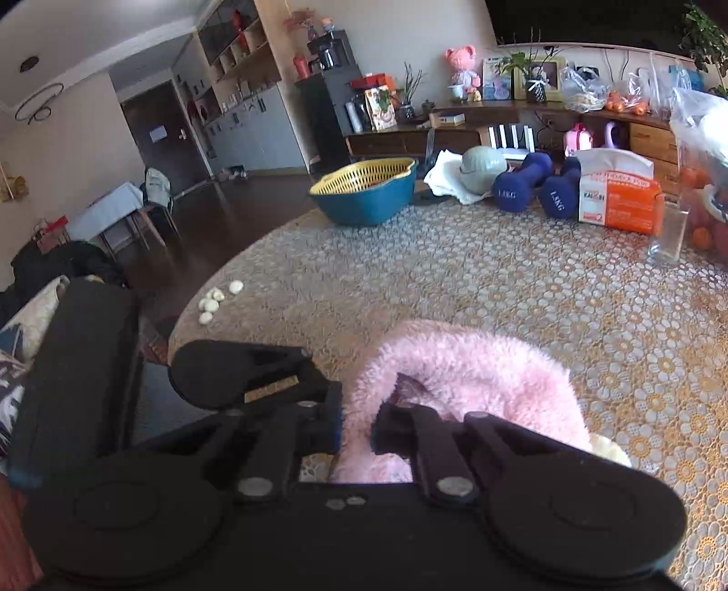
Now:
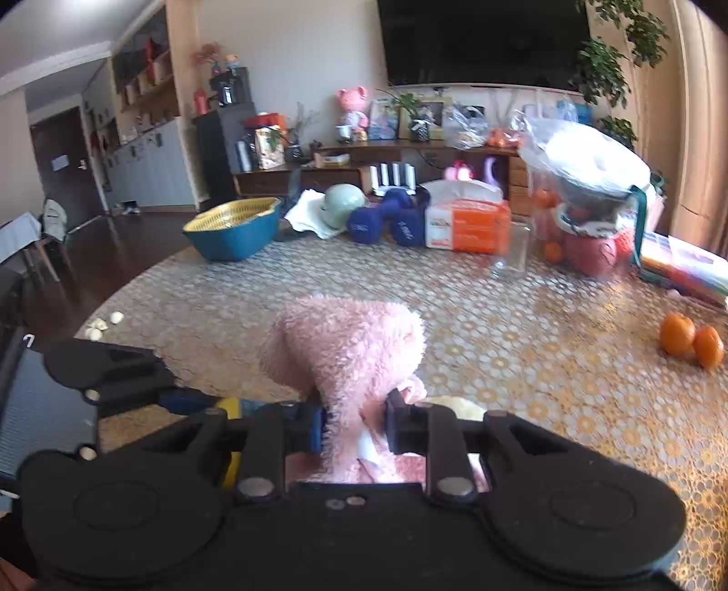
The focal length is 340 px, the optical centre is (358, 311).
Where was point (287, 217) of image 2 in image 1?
[426, 180]
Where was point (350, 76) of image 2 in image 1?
[455, 34]
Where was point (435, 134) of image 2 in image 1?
[551, 95]
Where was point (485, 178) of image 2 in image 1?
[607, 144]
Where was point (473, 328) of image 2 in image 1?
[639, 321]
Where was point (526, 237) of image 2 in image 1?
[684, 221]
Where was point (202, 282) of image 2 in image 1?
[334, 249]
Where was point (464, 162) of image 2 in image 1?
[583, 126]
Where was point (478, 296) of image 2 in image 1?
[639, 282]
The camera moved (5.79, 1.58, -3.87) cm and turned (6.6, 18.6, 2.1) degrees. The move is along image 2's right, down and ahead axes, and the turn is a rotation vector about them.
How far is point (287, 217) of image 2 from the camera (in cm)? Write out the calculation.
In image 1: (426, 180)
Lens distortion: too large to triangulate
Estimated depth ~ 61.2 cm
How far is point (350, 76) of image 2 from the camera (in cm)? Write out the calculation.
In image 1: (455, 34)
Lens distortion: too large to triangulate
Estimated depth ~ 185.9 cm
